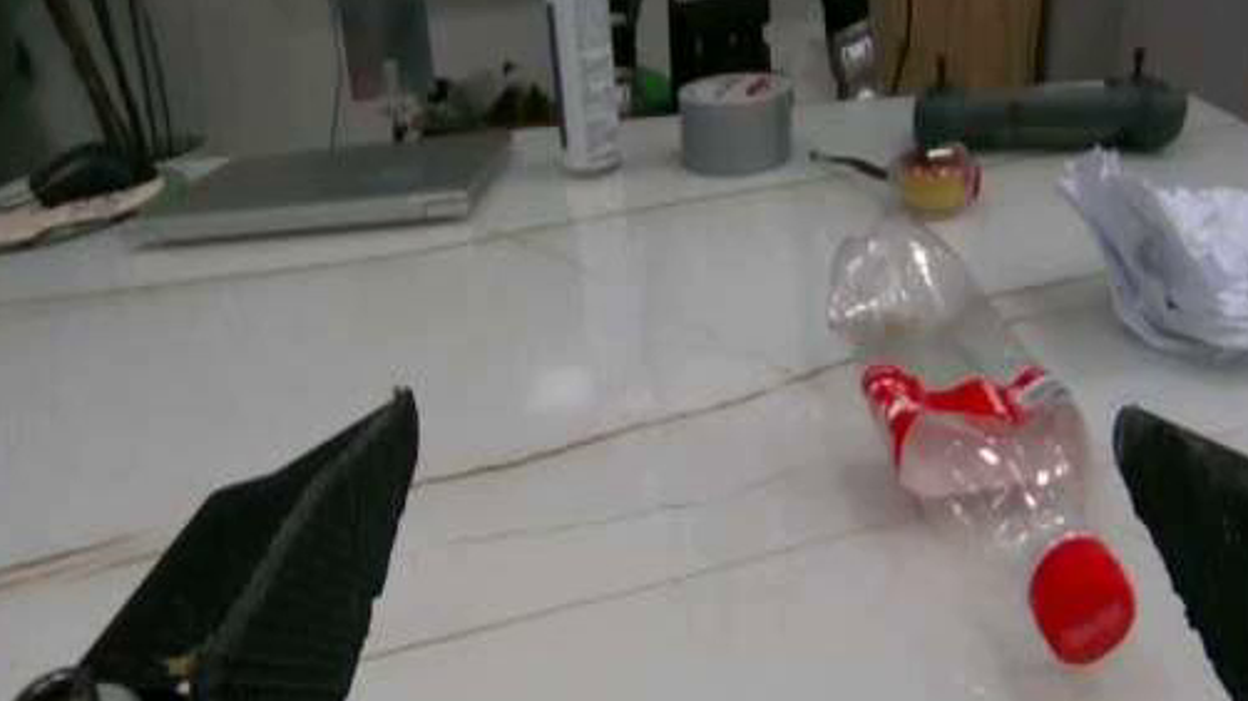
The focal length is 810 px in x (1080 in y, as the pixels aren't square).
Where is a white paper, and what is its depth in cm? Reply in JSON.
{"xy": [1209, 254], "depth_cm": 40.3}
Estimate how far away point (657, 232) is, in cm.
61.1
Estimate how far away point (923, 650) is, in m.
0.280
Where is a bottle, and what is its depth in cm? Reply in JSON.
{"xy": [973, 431], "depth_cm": 31.8}
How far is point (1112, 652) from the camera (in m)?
0.272
